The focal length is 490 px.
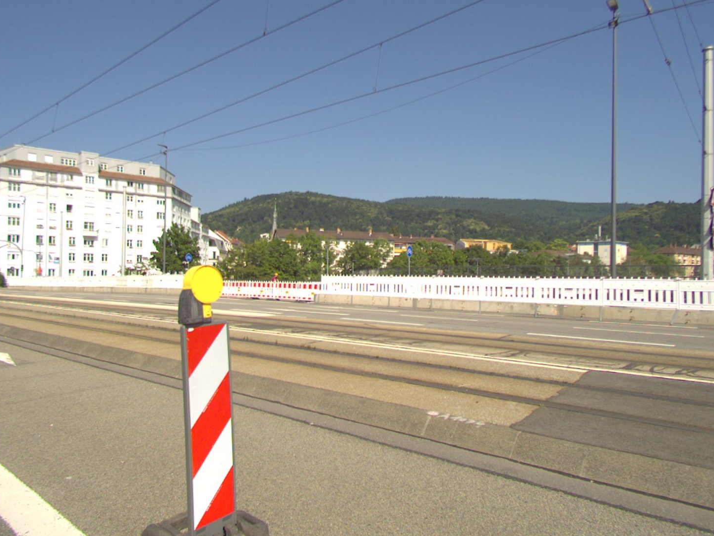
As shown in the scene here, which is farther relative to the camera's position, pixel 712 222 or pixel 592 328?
pixel 712 222

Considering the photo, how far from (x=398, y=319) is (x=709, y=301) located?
9.41m

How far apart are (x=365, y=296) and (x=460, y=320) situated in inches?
294

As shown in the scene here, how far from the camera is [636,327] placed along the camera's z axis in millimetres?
15260

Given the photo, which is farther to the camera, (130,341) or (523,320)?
(523,320)

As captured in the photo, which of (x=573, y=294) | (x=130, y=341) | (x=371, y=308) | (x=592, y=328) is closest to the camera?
(x=130, y=341)

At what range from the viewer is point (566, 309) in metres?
18.1

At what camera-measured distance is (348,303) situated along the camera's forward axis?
945 inches

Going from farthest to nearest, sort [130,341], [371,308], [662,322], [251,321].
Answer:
[371,308]
[662,322]
[251,321]
[130,341]

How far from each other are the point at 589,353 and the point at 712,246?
557 inches

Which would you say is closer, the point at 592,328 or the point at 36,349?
the point at 36,349

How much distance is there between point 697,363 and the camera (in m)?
7.20

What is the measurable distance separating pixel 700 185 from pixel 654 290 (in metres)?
5.15

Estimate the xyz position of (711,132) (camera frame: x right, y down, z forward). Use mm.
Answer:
(12906, -4825, 18805)

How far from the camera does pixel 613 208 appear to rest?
815 inches

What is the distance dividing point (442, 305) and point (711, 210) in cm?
1020

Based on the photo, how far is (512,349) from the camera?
8.51m

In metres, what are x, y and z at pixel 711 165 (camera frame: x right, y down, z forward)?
(12.86, -3.63, 18.72)

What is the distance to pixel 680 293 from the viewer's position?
1616 centimetres

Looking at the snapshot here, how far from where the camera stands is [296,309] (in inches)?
853

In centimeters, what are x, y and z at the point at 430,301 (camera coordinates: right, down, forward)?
(309, 139, 2133)

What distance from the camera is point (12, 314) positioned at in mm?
14498

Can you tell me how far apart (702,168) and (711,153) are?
0.56m
